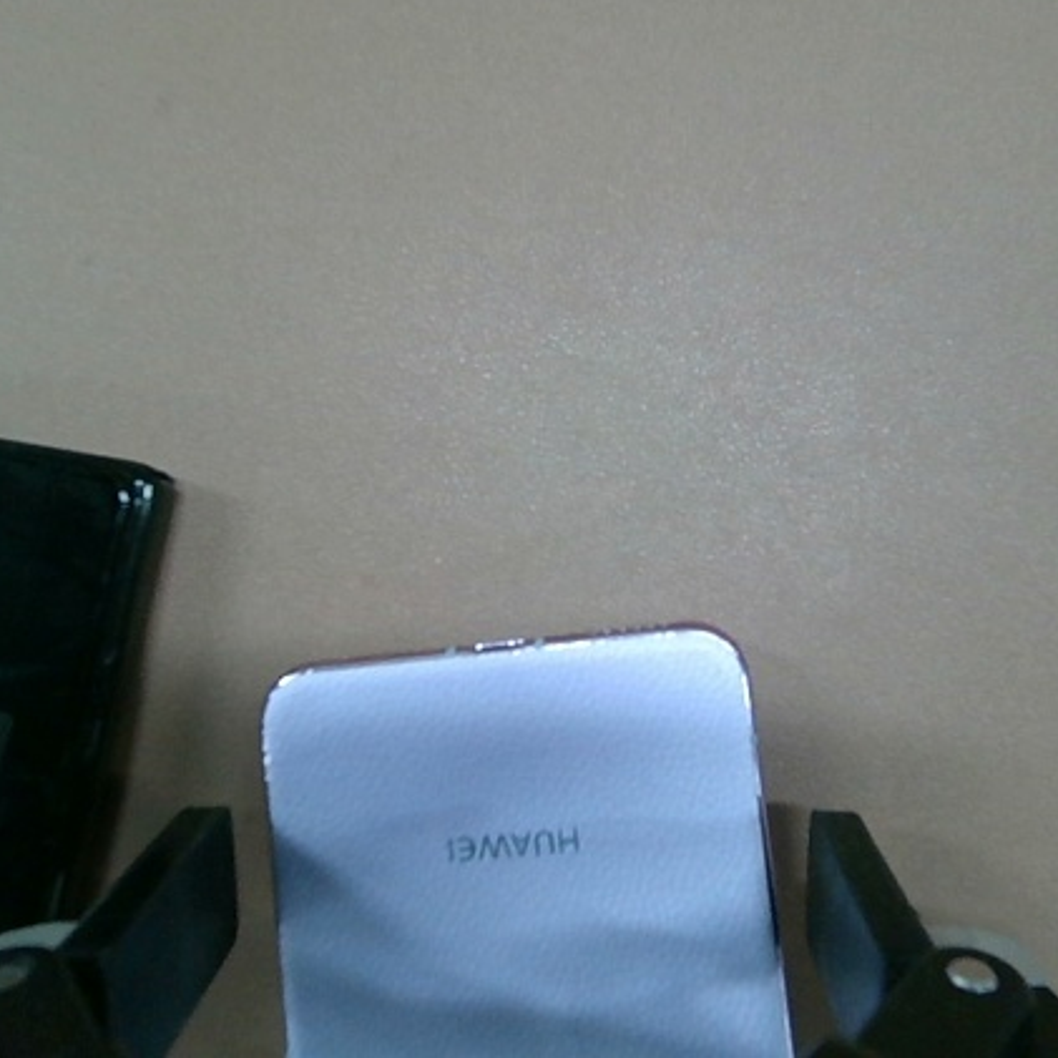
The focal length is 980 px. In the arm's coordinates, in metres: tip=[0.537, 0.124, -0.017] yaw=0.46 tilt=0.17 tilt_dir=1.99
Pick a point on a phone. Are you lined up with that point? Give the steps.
Phone: pixel (511, 833)
Where the gripper would land: (522, 834)
Offset right in the picture ≈ 0.000 m
Offset up in the picture ≈ 0.007 m
Picture right, in the arm's axes = (cos(yaw), sin(yaw)) = (cos(0.46), sin(0.46)) = (0.896, 0.444)
Picture up, in the arm's axes = (-sin(yaw), cos(yaw)) = (-0.444, 0.896)
Move = offset right × picture right + offset up × picture up = 0.000 × (0.896, 0.444) + 0.007 × (-0.444, 0.896) = (-0.003, 0.006) m
New position = tip + move = (0.537, 0.124) + (-0.003, 0.006) = (0.534, 0.130) m
Distance to move = √((-0.003)² + 0.006²) = 0.007 m
Lined up (within 0.02 m)? 0.007 < 0.02, so yes
